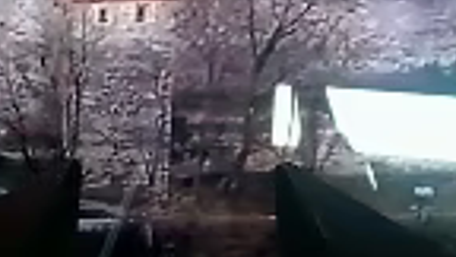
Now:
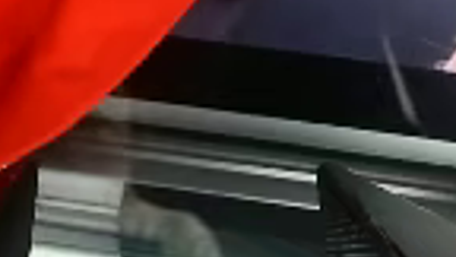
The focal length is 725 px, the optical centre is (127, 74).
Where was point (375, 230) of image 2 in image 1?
on the gripper
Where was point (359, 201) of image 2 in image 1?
on the gripper
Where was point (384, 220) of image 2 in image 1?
on the gripper
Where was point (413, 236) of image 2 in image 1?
on the gripper
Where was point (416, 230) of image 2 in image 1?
on the gripper
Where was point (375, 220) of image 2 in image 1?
on the gripper
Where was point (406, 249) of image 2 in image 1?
on the gripper
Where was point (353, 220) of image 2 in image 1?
on the gripper
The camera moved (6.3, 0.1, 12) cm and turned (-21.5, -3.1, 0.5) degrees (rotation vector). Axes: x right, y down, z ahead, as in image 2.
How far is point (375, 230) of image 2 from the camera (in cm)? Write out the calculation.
In image 1: it moves with the camera, so can't triangulate
Depth by eye ≈ 13.2 cm
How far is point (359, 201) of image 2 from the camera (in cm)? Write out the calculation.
In image 1: it moves with the camera, so can't triangulate
Depth by eye ≈ 14.0 cm
